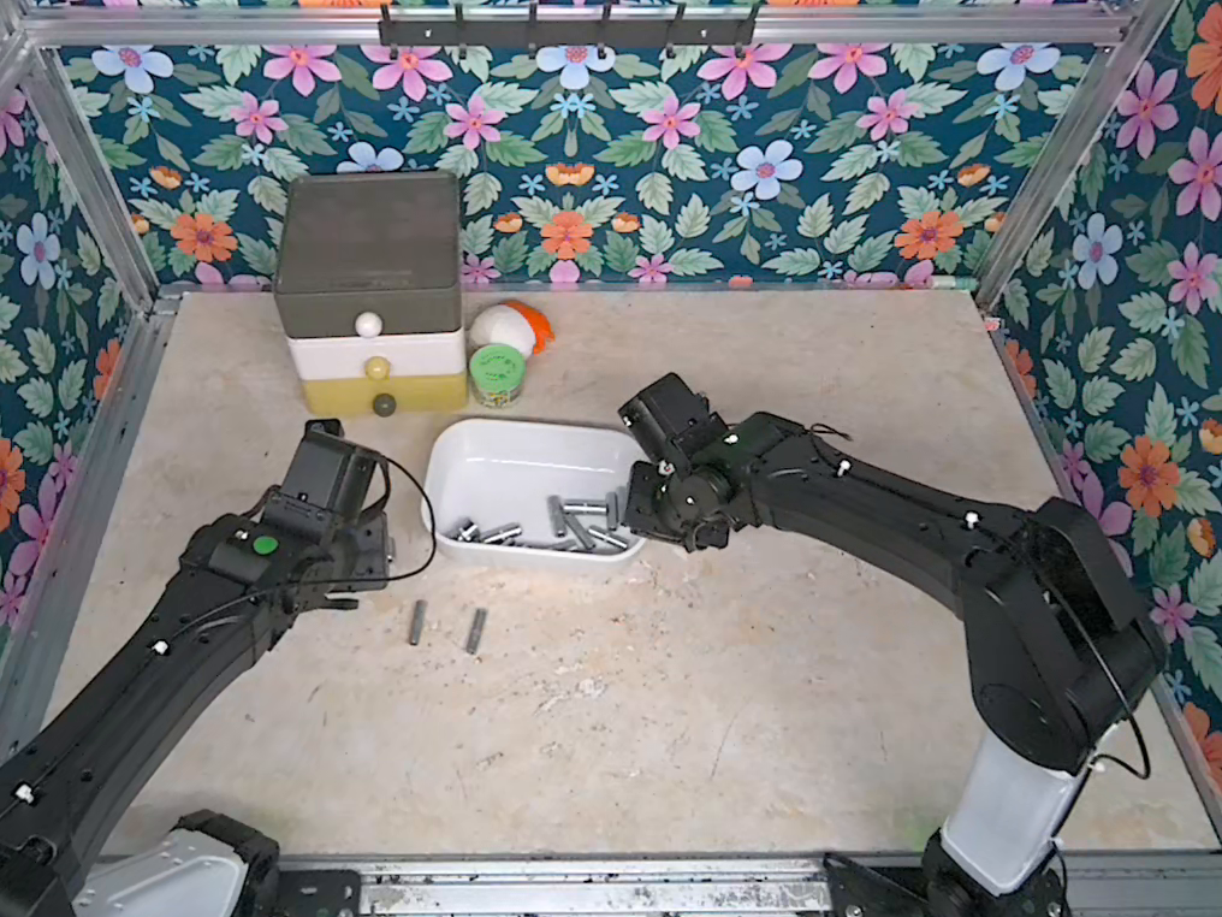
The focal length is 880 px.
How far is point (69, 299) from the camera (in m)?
1.099
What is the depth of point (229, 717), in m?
0.870
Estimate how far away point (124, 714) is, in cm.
46.9
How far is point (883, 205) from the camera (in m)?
1.164
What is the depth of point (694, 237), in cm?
120.0
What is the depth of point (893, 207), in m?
1.168
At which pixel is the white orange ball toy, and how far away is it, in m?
(514, 324), 1.127 m
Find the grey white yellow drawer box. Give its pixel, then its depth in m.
(369, 285), 0.942 m
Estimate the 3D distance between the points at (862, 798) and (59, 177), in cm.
111.2
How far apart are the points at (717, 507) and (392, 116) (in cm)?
64.2
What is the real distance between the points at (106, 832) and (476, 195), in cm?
84.9
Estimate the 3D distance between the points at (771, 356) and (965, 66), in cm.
40.4
